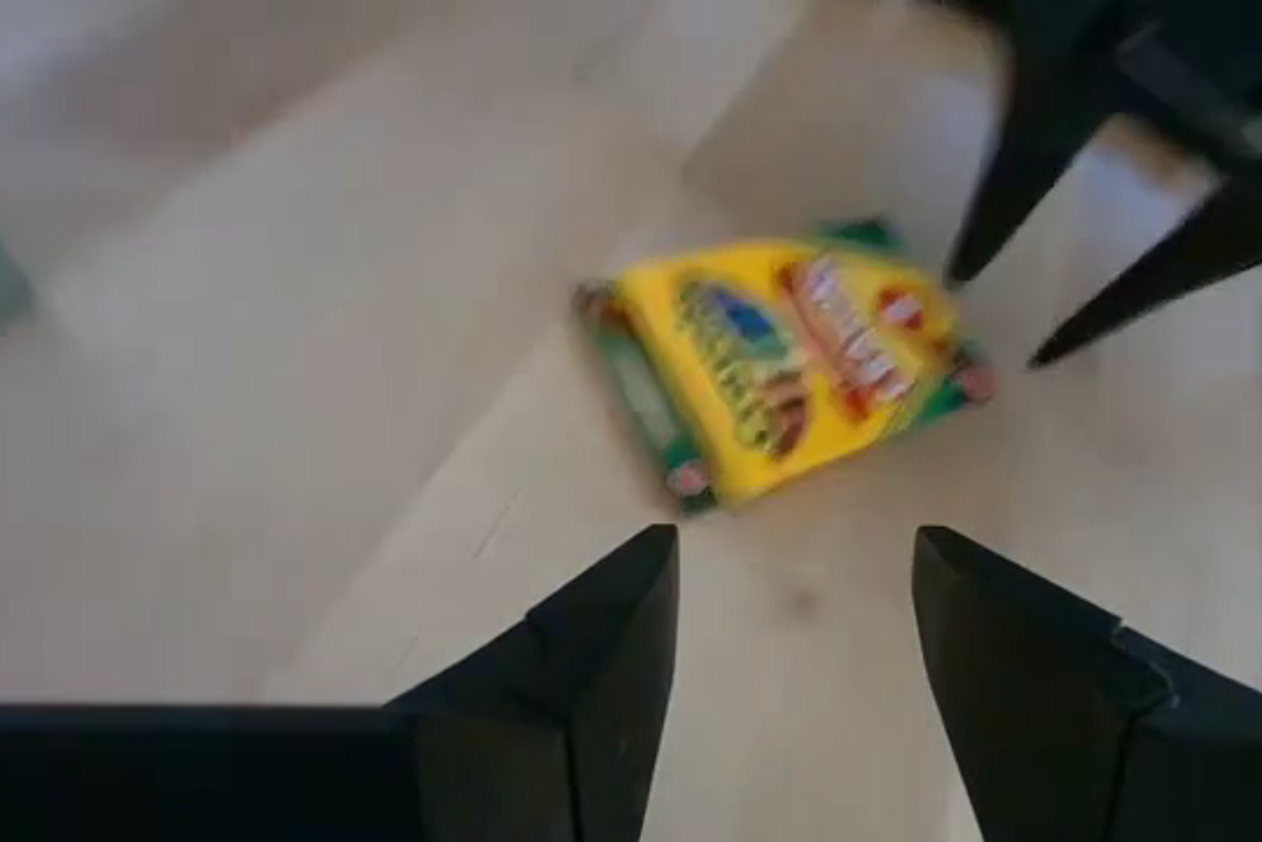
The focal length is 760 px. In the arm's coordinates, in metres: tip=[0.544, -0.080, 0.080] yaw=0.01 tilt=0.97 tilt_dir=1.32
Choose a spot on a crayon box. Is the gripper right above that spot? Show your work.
Crayon box: at (774, 363)
Going straight down, the gripper lands at: (650, 686)
Error right in the image ~ 0.023 m
Error up in the image ~ 0.080 m
Image right, in the arm's axes = (cos(yaw), sin(yaw)) = (cos(0.01), sin(0.01)) = (1.000, 0.010)
Image up, in the arm's axes = (-sin(yaw), cos(yaw)) = (-0.010, 1.000)
Move = error right * image right + error up * image up = 0.023 * (1.000, 0.010) + 0.080 * (-0.010, 1.000) = (0.022, 0.080) m
Goal = tip + move = (0.544, -0.080) + (0.022, 0.080) = (0.566, 0.000) m
Length of the move = sqrt(0.022**2 + 0.080**2) = 0.083 m
Lined up (within 0.02 m)? 0.083 >= 0.02, so no
